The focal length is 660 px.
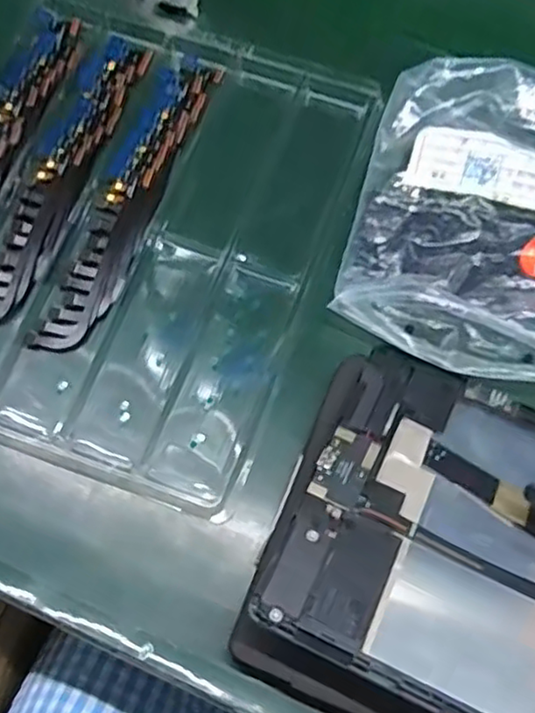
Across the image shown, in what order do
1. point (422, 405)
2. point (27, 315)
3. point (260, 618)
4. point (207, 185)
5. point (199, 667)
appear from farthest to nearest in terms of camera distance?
1. point (207, 185)
2. point (27, 315)
3. point (422, 405)
4. point (199, 667)
5. point (260, 618)

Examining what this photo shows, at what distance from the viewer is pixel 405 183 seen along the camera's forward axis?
1.242 feet

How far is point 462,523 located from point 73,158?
28.4 cm

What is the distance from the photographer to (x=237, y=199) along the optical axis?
38.1 centimetres

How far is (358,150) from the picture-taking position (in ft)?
1.31

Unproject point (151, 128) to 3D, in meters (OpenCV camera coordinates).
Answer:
(-0.066, -0.125, 0.400)

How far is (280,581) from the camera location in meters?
0.24

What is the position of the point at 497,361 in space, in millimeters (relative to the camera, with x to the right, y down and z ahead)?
(115, 5, 345)

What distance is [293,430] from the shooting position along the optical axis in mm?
331

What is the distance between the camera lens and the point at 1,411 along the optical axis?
320 millimetres

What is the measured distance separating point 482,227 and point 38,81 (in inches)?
10.41

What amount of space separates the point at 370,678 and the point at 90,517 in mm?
149

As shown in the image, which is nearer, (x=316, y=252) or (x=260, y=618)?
(x=260, y=618)

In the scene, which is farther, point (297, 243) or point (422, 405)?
point (297, 243)

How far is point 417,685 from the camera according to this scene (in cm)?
22.5

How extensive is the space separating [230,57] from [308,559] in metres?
0.31

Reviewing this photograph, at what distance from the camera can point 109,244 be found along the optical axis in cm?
36.2

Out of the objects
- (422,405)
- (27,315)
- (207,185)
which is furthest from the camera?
(207,185)

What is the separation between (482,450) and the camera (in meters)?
0.30

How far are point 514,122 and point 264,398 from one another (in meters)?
0.20

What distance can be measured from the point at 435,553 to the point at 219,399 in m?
0.13

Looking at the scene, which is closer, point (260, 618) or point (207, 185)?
point (260, 618)

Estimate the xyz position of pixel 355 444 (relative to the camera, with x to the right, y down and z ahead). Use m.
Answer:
(0.037, 0.039, 0.284)
